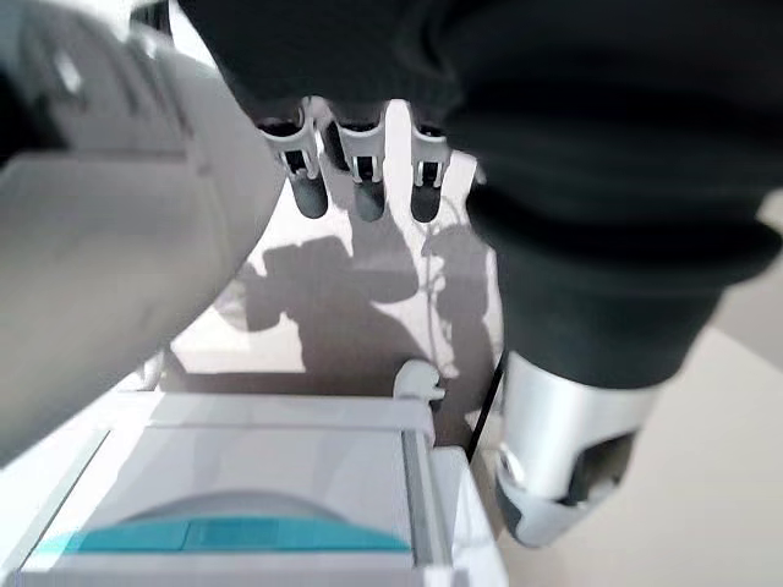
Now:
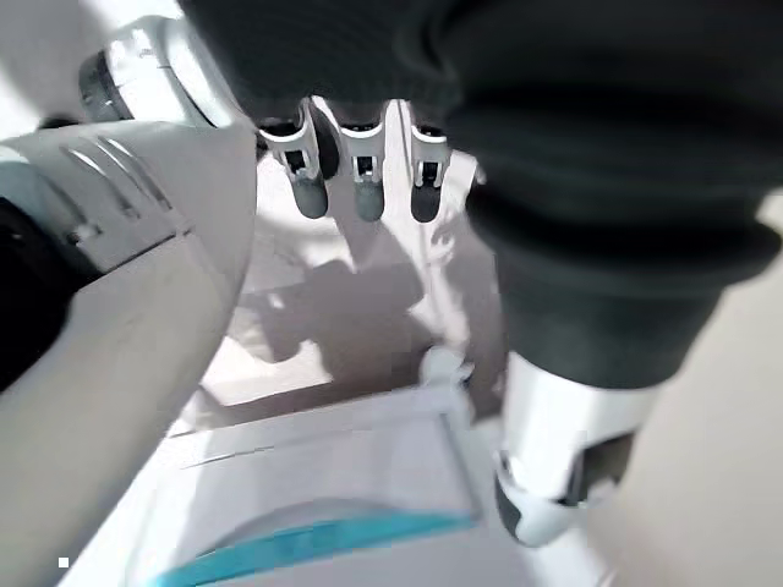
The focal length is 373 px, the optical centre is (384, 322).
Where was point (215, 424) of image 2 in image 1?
[172, 388]
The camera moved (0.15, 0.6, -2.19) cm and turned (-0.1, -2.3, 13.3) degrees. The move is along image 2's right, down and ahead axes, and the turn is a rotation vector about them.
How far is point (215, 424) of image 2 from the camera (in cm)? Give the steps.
In image 1: (172, 388)
Lens distortion: small
With the camera's turn undone = (172, 388) rotated by (0.1, 2.3, -13.3) degrees = (211, 430)
Parallax in y = 430 − 424 = 6 px, too small to triangulate
Depth by eye ≈ 82.9 cm
